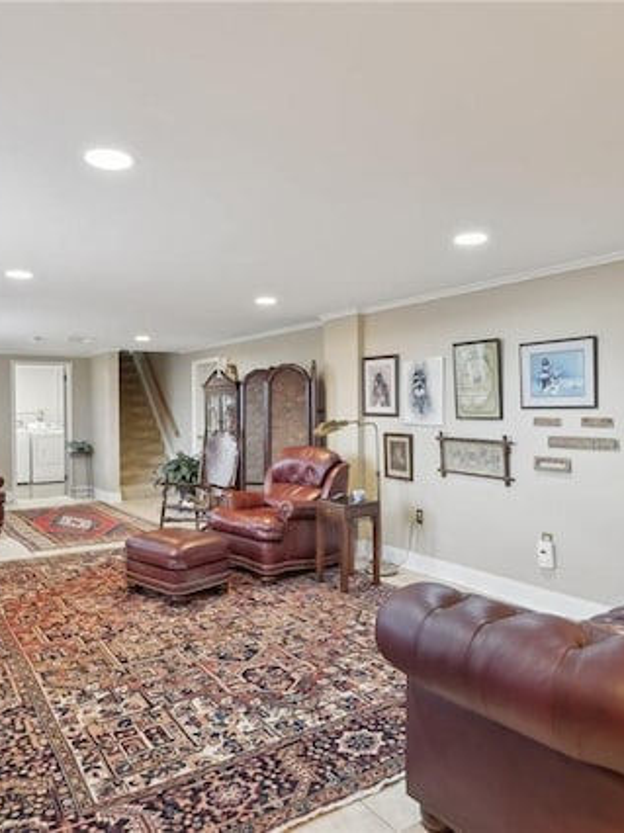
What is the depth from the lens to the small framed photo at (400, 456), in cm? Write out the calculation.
Opposite edges: (398, 433), (399, 480)
Real size across the line of sight: about 40.3 cm
Size in the image = sqrt((399 - 398)^2 + (480 - 433)^2) = 47 px
Focal length: about 590 px
Depth = focal length * real size / size in the image = 590 * 40.3 / 47 = 505.9 cm
